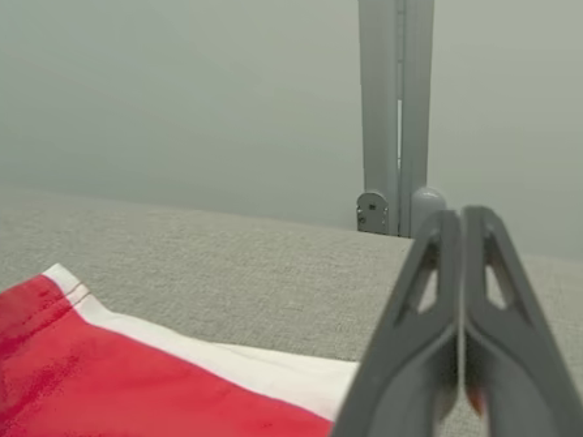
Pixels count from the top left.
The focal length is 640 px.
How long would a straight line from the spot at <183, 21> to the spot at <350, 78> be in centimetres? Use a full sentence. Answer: The straight-line distance between the spot at <183, 21> and the spot at <350, 78> is 16.9 cm.
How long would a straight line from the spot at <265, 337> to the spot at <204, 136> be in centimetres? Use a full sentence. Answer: The straight-line distance between the spot at <265, 337> and the spot at <204, 136> is 41.0 cm.
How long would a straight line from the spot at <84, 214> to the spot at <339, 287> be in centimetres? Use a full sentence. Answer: The straight-line distance between the spot at <84, 214> and the spot at <339, 287> is 17.6 cm.
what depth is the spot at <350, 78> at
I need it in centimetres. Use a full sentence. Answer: In camera coordinates, the spot at <350, 78> has a depth of 60.3 cm.
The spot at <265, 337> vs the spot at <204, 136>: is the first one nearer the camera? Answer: yep
